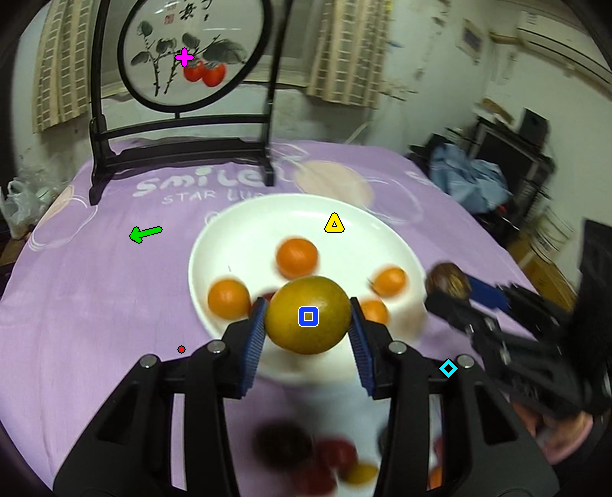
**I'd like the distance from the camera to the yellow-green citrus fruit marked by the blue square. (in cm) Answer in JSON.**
{"value_cm": 9.3}

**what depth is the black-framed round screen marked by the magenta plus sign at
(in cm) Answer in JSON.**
{"value_cm": 25.3}

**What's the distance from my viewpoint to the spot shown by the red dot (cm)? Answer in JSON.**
{"value_cm": 16.6}

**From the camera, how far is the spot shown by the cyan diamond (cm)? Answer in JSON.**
{"value_cm": 6.4}

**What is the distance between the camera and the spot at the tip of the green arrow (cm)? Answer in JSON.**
{"value_cm": 24.3}

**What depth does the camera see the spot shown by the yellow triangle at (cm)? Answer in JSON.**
{"value_cm": 32.4}

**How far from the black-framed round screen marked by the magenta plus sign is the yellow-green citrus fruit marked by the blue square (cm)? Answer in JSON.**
{"value_cm": 41.6}

